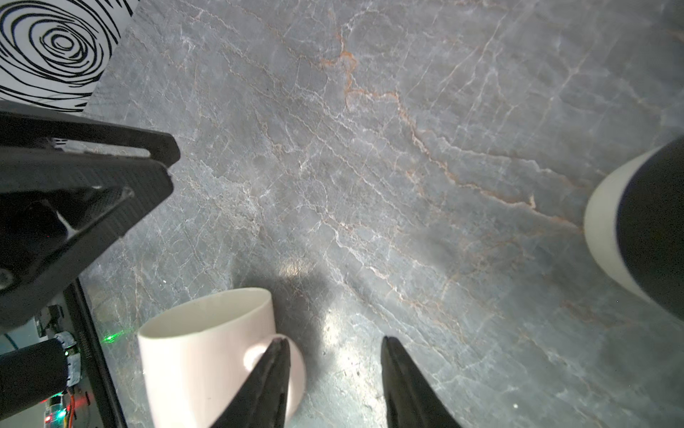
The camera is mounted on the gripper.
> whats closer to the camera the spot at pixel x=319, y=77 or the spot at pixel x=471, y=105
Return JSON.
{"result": "spot at pixel x=471, y=105"}
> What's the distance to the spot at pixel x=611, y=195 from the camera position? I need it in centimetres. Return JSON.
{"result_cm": 11.4}
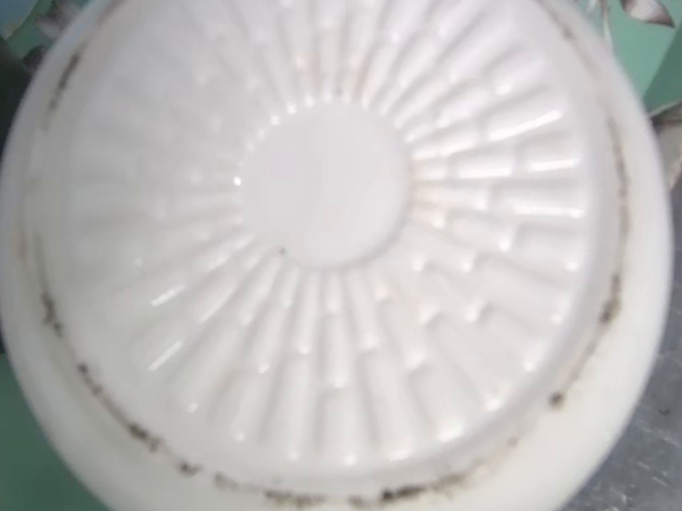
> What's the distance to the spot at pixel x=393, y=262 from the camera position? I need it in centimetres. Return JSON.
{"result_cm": 6.9}
